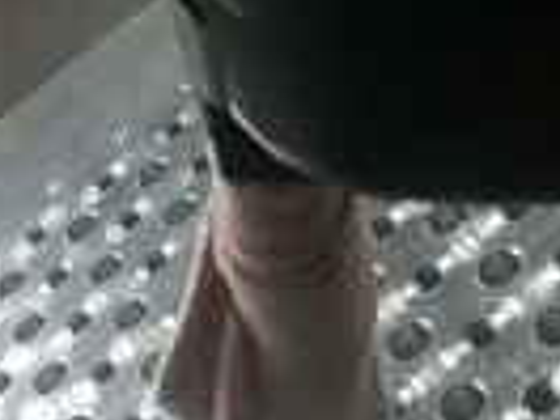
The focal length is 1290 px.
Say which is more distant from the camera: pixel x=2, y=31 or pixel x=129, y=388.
Pixel x=2, y=31

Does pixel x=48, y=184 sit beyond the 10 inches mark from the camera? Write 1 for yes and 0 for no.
1

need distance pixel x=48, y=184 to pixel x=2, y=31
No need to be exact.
77 inches

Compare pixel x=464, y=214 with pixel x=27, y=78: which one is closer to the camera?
Pixel x=464, y=214

